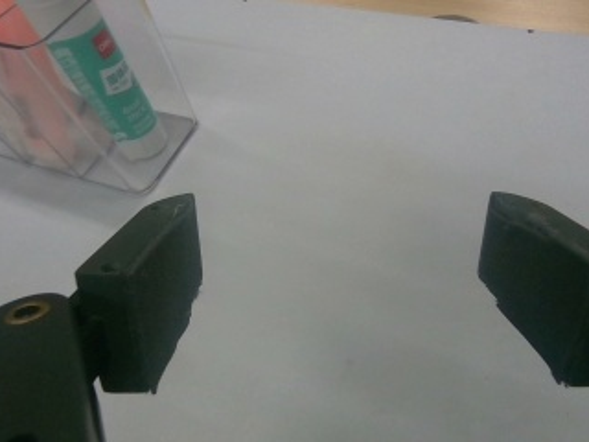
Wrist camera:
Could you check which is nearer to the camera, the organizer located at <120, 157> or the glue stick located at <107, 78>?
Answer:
The glue stick
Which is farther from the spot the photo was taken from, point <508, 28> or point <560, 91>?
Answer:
Point <508, 28>
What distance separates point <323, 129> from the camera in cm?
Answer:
22.0 centimeters
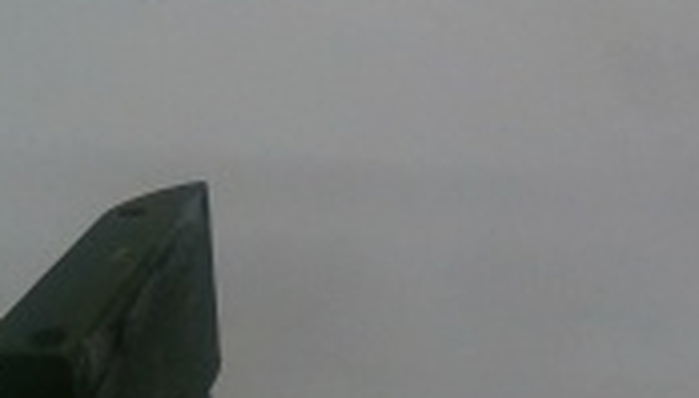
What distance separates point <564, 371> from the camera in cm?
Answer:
16.4 centimeters
